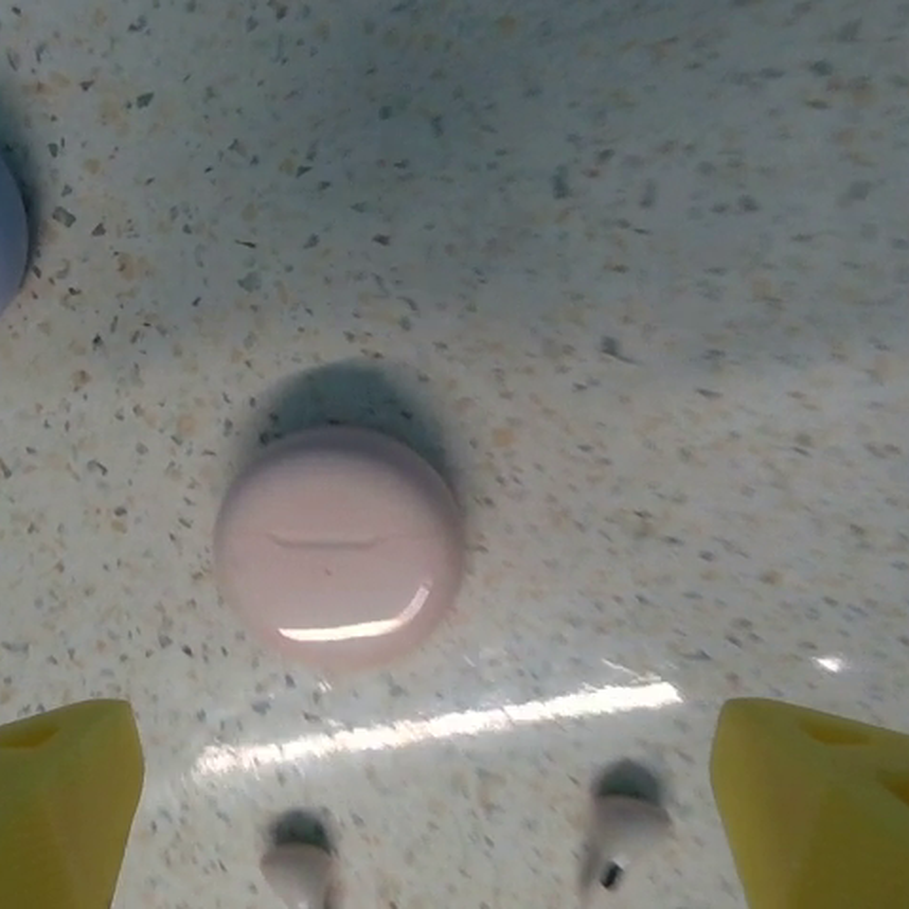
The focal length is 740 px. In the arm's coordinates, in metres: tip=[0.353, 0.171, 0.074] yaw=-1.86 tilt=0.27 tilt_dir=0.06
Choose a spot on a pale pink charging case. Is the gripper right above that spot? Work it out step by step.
Pale pink charging case: pixel (338, 538)
Where the gripper would land: (446, 597)
Offset right in the image ≈ -0.019 m
Offset up in the image ≈ 0.012 m
Image right, in the arm's axes = (cos(yaw), sin(yaw)) = (cos(-1.86), sin(-1.86)) = (-0.285, -0.958)
Image up, in the arm's axes = (-sin(yaw), cos(yaw)) = (0.958, -0.285)
Move = offset right × image right + offset up × image up = -0.019 × (-0.285, -0.958) + 0.012 × (0.958, -0.285) = (0.017, 0.015) m
Target = tip + move = (0.353, 0.171) + (0.017, 0.015) = (0.370, 0.186) m
Length of the move = √(0.017² + 0.015²) = 0.023 m
Lined up (within 0.02 m)? 0.023 ≥ 0.02, so no
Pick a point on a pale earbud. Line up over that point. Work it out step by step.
Pale earbud: pixel (294, 870)
Where the gripper would land: (446, 597)
Offset right in the image ≈ -0.035 m
Offset up in the image ≈ -0.074 m
Image right, in the arm's axes = (cos(yaw), sin(yaw)) = (cos(-1.86), sin(-1.86)) = (-0.285, -0.958)
Image up, in the arm's axes = (-sin(yaw), cos(yaw)) = (0.958, -0.285)
Move = offset right × image right + offset up × image up = -0.035 × (-0.285, -0.958) + (-0.074) × (0.958, -0.285) = (-0.061, 0.055) m
Target = tip + move = (0.353, 0.171) + (-0.061, 0.055) = (0.292, 0.226) m
Length of the move = √((-0.061)² + 0.055²) = 0.082 m
Already lined up (within 0.02 m)? 0.082 ≥ 0.02, so no
